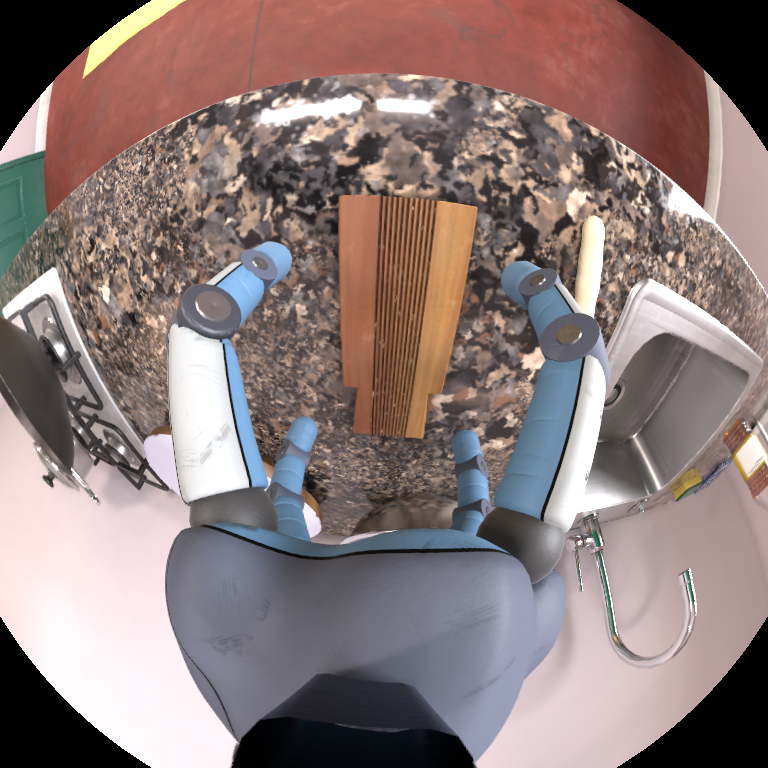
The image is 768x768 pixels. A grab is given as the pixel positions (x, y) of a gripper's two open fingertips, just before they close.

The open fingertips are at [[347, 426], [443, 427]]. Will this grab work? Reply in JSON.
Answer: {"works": false, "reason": "off_balance"}

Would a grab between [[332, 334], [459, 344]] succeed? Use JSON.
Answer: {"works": true}

